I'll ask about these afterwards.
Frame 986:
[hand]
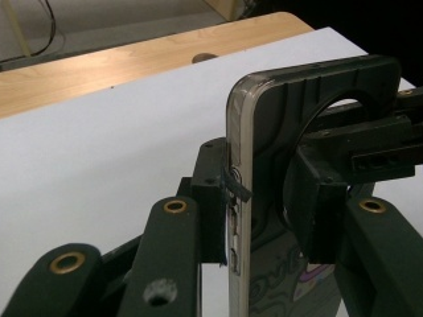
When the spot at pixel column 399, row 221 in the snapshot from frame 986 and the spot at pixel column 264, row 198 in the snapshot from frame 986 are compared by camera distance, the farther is the spot at pixel column 264, row 198 in the snapshot from frame 986.
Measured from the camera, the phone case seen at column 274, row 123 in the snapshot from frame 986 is 94 millimeters away.
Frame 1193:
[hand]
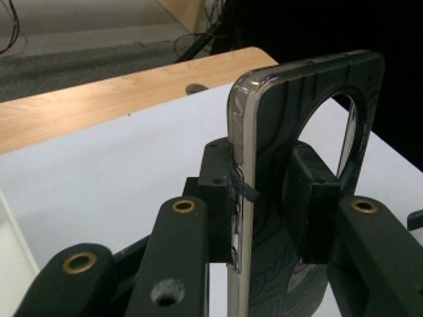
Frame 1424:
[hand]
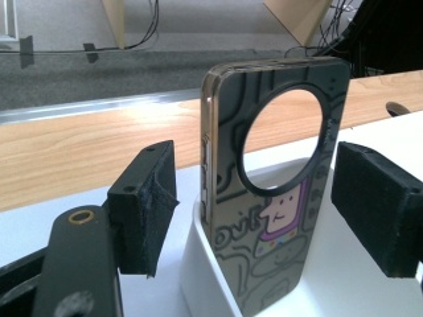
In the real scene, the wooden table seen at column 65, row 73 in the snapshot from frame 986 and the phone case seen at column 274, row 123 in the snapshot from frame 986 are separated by 363 millimeters, point to point.
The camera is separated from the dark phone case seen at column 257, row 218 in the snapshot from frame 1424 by 142 millimeters.
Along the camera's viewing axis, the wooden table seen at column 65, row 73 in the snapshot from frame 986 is 375 millimeters out.
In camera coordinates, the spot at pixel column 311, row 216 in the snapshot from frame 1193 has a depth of 77 millimeters.
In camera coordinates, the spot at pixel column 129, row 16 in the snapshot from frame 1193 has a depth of 1886 millimeters.
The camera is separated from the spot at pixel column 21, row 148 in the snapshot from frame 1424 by 263 millimeters.
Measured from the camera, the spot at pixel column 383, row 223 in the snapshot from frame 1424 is 76 millimeters away.
